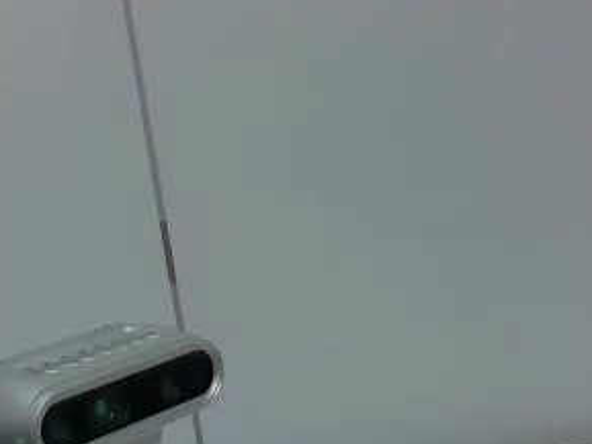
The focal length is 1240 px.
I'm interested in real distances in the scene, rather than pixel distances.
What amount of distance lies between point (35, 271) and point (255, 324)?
15.5 centimetres

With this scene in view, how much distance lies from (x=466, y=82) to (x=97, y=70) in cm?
25.6

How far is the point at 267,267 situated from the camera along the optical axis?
0.864 metres

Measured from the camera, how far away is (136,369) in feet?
1.356

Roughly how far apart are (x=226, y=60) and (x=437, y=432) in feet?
1.015

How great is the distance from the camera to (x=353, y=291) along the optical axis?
87.8cm

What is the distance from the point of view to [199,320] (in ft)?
2.816

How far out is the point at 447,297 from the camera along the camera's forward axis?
2.928 feet

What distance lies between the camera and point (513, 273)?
0.899m

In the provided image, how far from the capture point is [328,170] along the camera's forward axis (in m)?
0.865

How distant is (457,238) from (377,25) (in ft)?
0.527

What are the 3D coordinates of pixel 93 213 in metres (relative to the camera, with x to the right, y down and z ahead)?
(-0.137, -0.005, 0.837)

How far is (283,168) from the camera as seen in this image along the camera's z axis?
0.858 metres

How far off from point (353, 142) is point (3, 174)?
0.239 metres

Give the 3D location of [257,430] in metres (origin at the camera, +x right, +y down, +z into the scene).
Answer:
(-0.028, 0.149, 0.876)

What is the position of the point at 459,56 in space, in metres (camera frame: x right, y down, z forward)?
(0.114, -0.115, 0.874)

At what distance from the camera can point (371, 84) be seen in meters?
0.865

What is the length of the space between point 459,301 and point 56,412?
0.539 meters
